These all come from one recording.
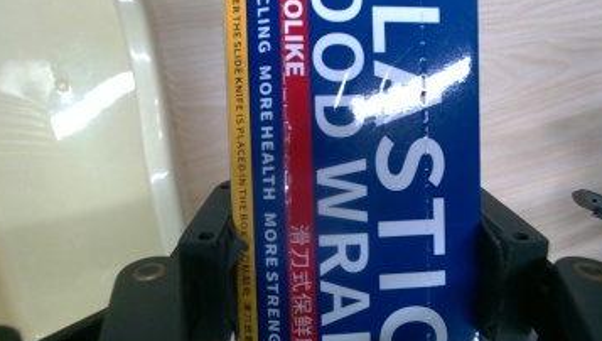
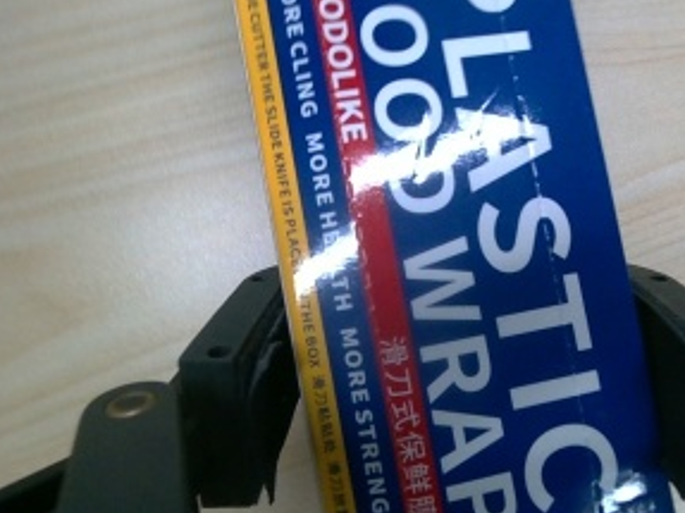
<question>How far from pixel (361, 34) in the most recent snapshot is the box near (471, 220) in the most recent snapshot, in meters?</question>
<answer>0.032 m</answer>
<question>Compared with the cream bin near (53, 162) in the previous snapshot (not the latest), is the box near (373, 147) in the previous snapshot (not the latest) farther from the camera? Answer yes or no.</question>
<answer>No</answer>
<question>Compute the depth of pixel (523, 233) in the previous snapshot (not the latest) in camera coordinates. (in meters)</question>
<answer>0.074 m or so.</answer>
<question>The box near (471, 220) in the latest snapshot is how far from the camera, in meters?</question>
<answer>Maybe 0.076 m.</answer>
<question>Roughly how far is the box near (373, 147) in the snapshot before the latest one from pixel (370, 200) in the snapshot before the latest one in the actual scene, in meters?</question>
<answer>approx 0.011 m</answer>
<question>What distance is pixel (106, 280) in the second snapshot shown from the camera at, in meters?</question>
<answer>Estimated at 0.130 m.</answer>
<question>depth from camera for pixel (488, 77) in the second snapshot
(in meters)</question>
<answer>Close to 0.077 m.</answer>
